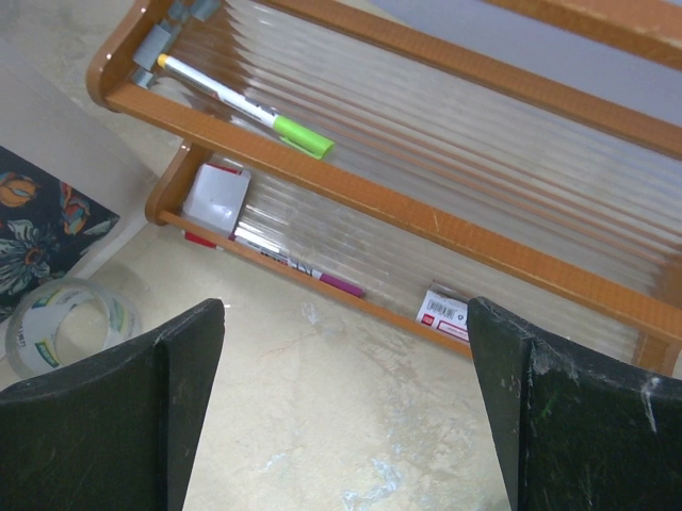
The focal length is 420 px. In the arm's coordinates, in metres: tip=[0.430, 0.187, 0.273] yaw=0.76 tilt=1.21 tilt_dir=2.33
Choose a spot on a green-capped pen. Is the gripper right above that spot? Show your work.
Green-capped pen: at (246, 106)
Going straight down, the gripper lands at: (345, 363)
Error right in the picture ≈ -0.066 m
Error up in the picture ≈ 0.154 m
Picture right, in the arm's axes = (cos(yaw), sin(yaw)) = (cos(0.76), sin(0.76)) = (0.725, 0.689)
Picture up, in the arm's axes = (-sin(yaw), cos(yaw)) = (-0.689, 0.725)
Move = error right · picture right + error up · picture up = -0.066 · (0.725, 0.689) + 0.154 · (-0.689, 0.725) = (-0.154, 0.066) m
Goal = tip + move = (0.430, 0.187) + (-0.154, 0.066) = (0.276, 0.253) m
Distance to move = √((-0.154)² + 0.066²) = 0.168 m
Lined up (within 0.02 m)? 0.168 ≥ 0.02, so no
